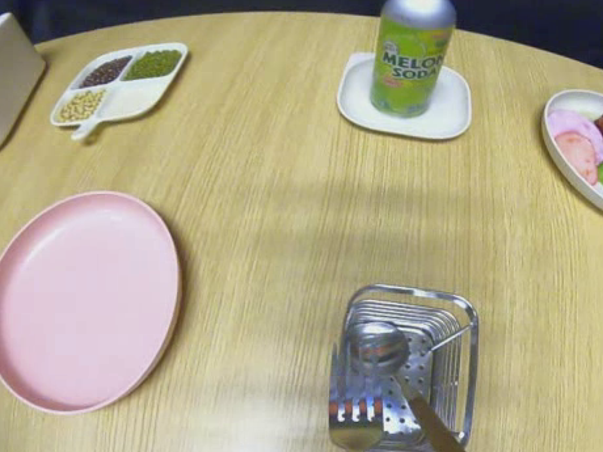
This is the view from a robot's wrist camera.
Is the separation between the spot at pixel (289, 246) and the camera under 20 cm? no
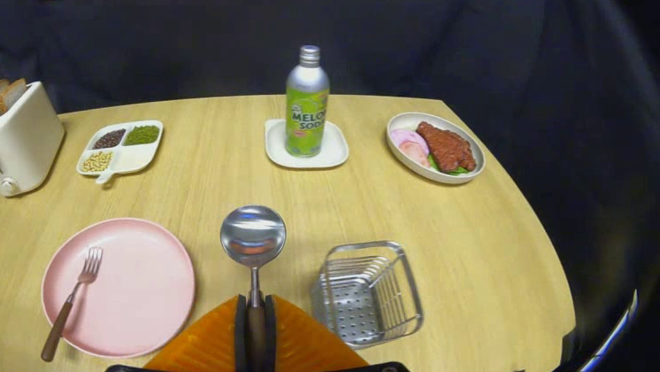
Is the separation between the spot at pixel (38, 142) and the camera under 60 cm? yes
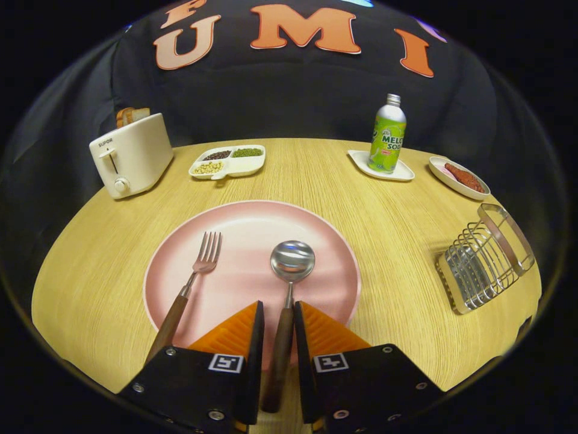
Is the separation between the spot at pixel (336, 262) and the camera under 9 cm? no
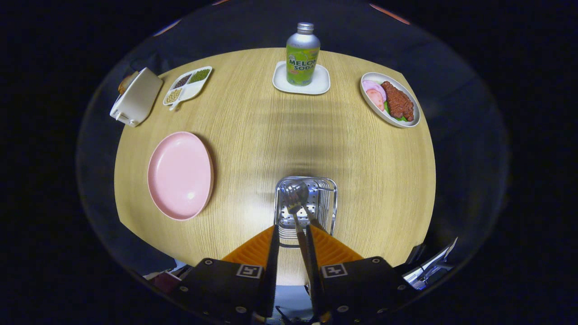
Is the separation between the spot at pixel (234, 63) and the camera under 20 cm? no
